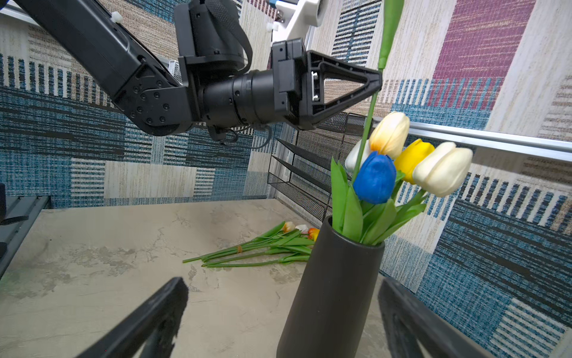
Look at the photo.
For it to be horizontally centred in the picture, the white tulip at (439,173) would have to travel to the left.
If the black vase were picked up and set down at the white tulip at (439,173), it would have traveled across the image to the right.
The sideways direction that takes the gripper away from the blue tulip at (374,183) is left.
